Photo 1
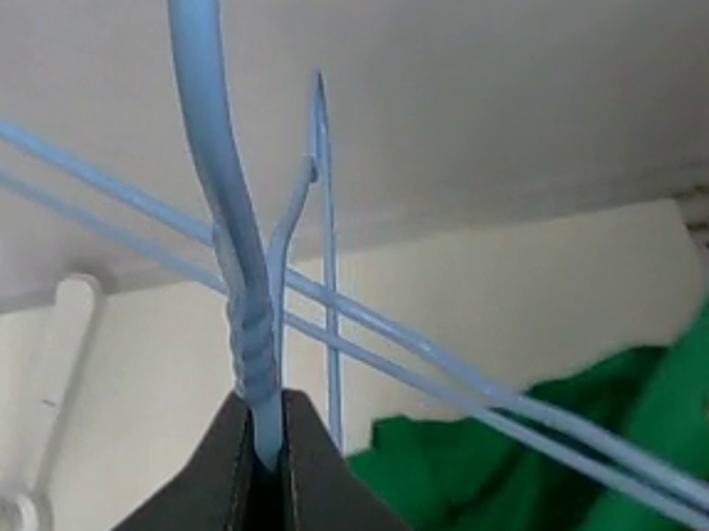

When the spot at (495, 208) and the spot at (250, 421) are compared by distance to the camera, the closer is the spot at (250, 421).
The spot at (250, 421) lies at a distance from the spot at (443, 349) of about 54 cm.
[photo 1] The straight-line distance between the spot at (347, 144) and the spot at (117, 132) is 15 cm.
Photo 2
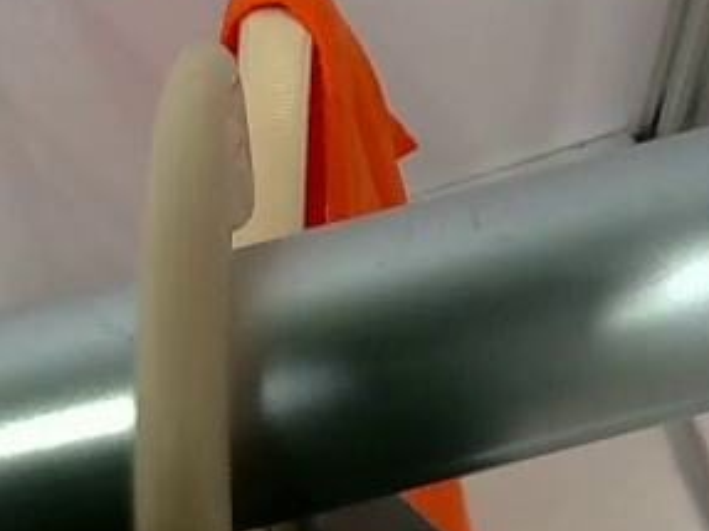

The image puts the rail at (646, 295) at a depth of 7 cm.
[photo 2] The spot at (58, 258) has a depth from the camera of 60 cm.
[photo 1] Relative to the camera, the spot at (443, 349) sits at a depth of 66 cm.
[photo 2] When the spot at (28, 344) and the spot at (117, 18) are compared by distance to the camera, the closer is the spot at (28, 344).
